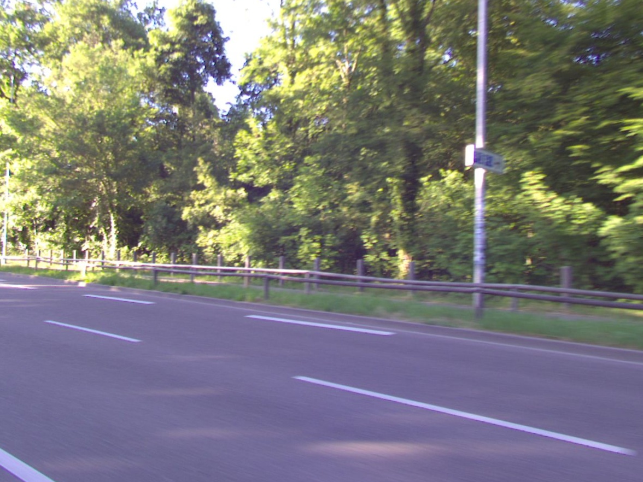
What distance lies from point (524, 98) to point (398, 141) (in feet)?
10.6

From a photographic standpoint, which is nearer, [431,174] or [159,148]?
[431,174]

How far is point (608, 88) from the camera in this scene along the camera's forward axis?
12.1 meters

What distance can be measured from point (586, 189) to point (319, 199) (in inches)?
367

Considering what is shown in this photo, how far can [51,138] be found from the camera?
84.2 ft

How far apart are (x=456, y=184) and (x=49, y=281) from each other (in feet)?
52.2

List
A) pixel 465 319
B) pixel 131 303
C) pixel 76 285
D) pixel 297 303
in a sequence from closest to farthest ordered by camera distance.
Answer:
pixel 465 319 < pixel 297 303 < pixel 131 303 < pixel 76 285

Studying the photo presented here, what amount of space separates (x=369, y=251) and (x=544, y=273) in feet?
21.0

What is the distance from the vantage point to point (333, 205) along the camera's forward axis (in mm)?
21461

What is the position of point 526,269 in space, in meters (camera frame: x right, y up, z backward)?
(4.70, -0.63, -13.13)

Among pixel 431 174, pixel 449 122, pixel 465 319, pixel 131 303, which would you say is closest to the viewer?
pixel 465 319

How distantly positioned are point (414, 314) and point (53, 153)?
21.1m

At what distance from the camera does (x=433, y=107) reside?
15671 mm

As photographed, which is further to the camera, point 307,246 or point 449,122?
point 307,246

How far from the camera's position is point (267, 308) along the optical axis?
11.3m

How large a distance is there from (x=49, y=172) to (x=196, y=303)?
15.2 meters

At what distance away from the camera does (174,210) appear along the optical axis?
24.2 m

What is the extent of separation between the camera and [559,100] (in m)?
12.8

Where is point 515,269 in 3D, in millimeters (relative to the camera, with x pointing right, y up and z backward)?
(4519, -633, -13338)

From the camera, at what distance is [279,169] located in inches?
1038

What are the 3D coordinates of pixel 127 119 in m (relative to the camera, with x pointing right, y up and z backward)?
(-9.57, 5.80, -25.95)

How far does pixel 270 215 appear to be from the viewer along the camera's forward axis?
64.7ft

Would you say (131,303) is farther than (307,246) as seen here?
No
